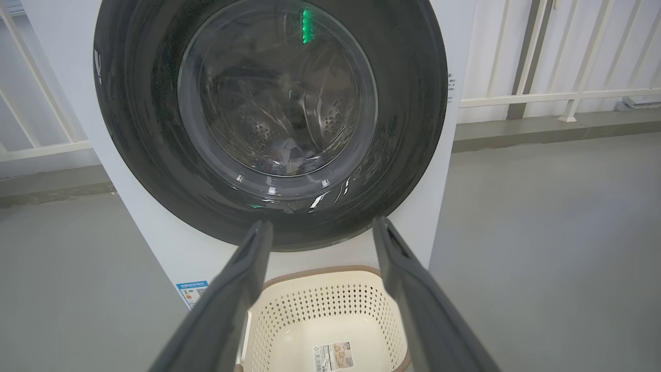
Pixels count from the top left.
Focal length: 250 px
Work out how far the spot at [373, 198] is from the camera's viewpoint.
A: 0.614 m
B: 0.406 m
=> B: 0.406 m
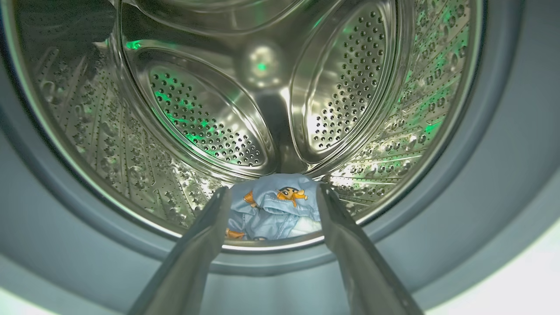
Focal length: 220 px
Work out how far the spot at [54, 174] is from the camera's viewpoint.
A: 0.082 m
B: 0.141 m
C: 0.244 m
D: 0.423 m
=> B: 0.141 m
